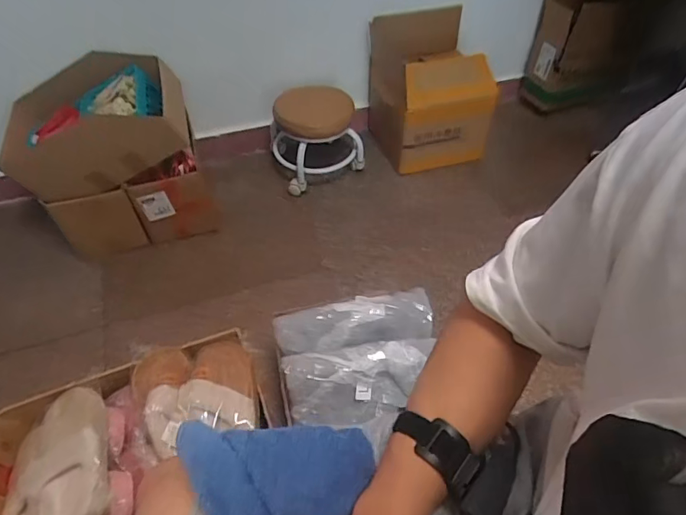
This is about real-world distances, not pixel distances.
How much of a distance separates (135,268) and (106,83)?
56.6 cm

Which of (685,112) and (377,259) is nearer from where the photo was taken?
(685,112)

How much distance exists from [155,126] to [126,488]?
2.838 feet

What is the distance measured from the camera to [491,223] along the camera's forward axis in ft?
5.165

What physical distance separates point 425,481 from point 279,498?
4.63 inches

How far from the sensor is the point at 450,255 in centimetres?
147.6

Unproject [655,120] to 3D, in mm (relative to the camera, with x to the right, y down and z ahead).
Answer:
(171, -75, 252)

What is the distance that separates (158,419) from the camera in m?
0.851

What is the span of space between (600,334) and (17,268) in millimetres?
1627

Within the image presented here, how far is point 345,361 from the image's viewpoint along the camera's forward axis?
37.35 inches

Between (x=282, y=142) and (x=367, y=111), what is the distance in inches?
16.10

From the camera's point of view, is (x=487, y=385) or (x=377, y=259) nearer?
(x=487, y=385)

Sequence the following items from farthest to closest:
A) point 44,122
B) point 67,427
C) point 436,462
point 44,122, point 67,427, point 436,462

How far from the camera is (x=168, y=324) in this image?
4.281 feet

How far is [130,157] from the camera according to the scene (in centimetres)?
132.7

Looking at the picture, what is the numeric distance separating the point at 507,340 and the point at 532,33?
1.873 metres

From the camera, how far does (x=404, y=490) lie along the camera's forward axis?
37.4cm

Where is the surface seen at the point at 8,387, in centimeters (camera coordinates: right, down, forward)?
(-83.2, 32.4, 119.9)

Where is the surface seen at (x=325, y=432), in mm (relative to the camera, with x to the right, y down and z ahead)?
(-15, 153, 414)

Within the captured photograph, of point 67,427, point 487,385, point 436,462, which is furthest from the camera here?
point 67,427

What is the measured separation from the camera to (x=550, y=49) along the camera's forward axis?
66.81 inches

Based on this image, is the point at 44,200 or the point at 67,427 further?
the point at 44,200

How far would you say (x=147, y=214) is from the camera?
1.428 m
